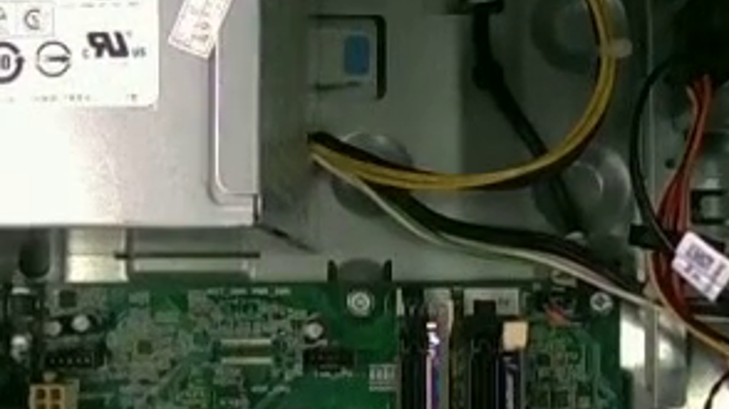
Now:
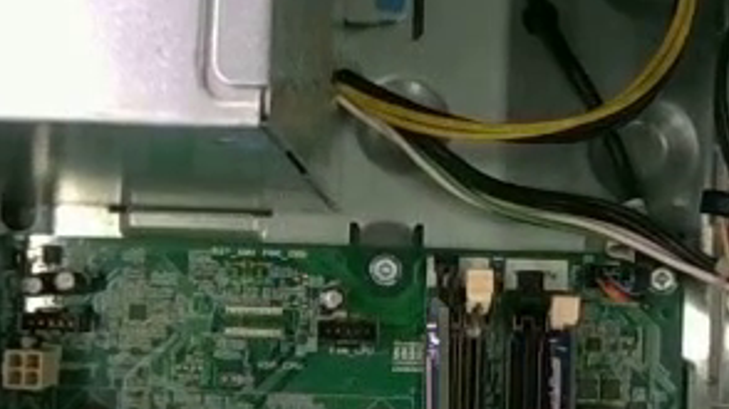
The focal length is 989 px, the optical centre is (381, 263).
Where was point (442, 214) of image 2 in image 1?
[408, 249]
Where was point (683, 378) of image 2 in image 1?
[623, 385]
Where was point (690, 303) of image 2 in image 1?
[626, 321]
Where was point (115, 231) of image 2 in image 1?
[121, 276]
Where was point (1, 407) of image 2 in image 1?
out of view
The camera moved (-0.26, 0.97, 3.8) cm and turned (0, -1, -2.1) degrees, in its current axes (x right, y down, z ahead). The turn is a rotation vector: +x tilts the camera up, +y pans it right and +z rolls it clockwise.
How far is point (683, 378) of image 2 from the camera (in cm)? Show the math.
Match in image 1: (623, 385)
Lens distortion: small
Corrected for the turn = (623, 385) rotated by (0, 1, 2.1) degrees = (637, 395)
Parallax in x = 637 - 683 = -46 px
Pixels from centre = 637 - 381 = 256 px
Depth = (focal length * move right - pixels from centre * move ahead) / parallax = (989 * (-0.26) - 256 * 3.8) / (-46) = (-257.14 - 972.8) / (-46) = -1229.94 / (-46) = 26.7 cm
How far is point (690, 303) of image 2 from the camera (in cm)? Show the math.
Match in image 1: (626, 321)
Lens distortion: small
Corrected for the turn = (626, 321) rotated by (0, 1, 2.1) degrees = (642, 331)
Parallax in x = 642 - 690 = -48 px
Pixels from centre = 642 - 381 = 261 px
Depth = (focal length * move right - pixels from centre * move ahead) / parallax = (989 * (-0.26) - 261 * 3.8) / (-48) = (-257.14 - 991.8) / (-48) = -1248.94 / (-48) = 26.0 cm
